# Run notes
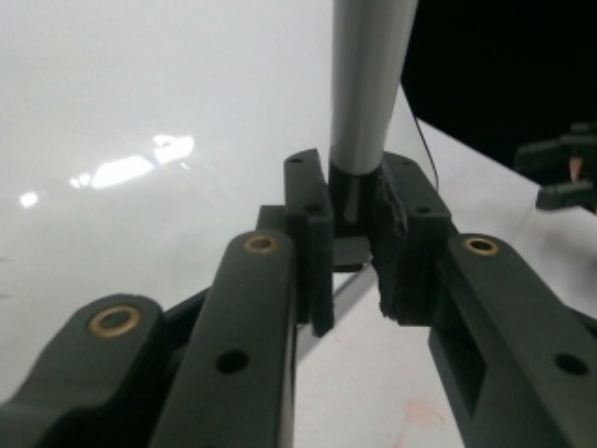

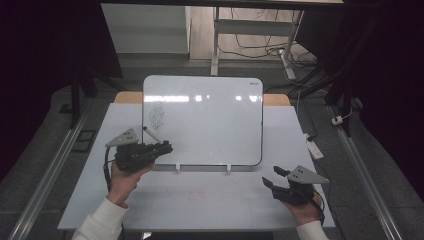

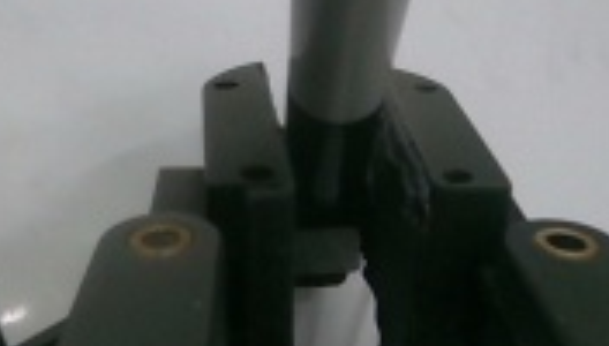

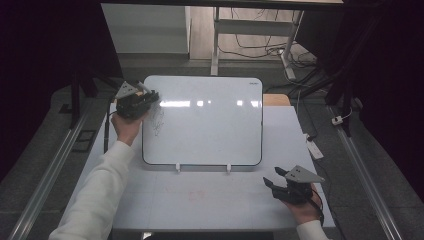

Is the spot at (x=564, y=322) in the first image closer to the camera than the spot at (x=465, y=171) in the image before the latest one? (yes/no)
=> Yes.
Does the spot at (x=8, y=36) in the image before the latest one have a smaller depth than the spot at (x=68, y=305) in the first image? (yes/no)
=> Yes.
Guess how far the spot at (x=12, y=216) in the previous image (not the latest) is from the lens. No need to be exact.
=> Around 10 cm.
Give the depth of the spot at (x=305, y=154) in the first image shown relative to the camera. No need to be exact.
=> Around 11 cm.
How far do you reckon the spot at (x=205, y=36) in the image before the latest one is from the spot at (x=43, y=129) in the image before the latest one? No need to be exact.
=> Around 3 cm.
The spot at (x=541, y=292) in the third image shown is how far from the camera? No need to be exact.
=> Around 7 cm.
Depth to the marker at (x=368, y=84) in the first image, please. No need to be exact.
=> Around 7 cm.
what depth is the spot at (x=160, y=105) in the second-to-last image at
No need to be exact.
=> Around 11 cm.
